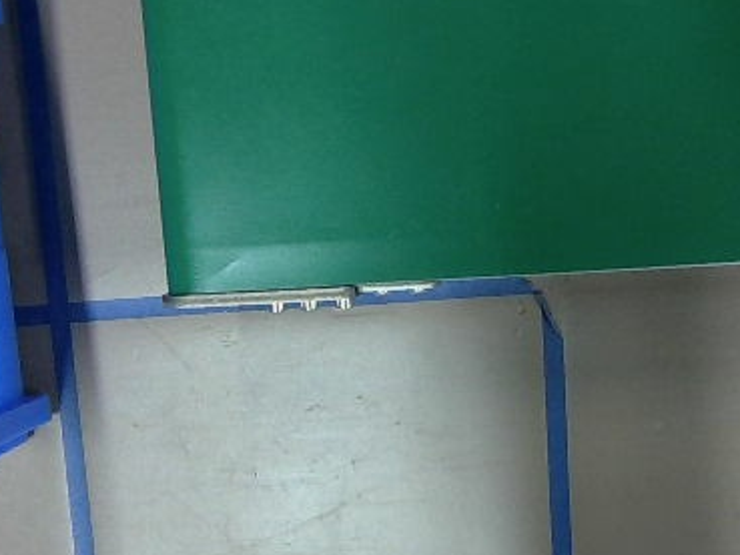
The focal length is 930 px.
How far does the spot at pixel [468, 373] sit from the spot at pixel [311, 365]?
[1] 0.08 m
[2] 0.28 m
[3] 0.15 m

1

How far does the spot at pixel [532, 119] sit from the spot at pixel [722, 171]?
[1] 0.15 m
[2] 0.04 m
[3] 0.08 m
[4] 0.02 m

3

How far does the spot at pixel [35, 459] sit from the spot at pixel [526, 451]?
[1] 0.25 m
[2] 0.15 m

1

I need to know: is the spot at pixel [442, 325] over 0.2 m from the camera?
[1] No
[2] Yes

2

From the camera, how far is the spot at pixel [722, 171]?
[1] 0.37 m
[2] 0.67 m
[3] 0.20 m

1

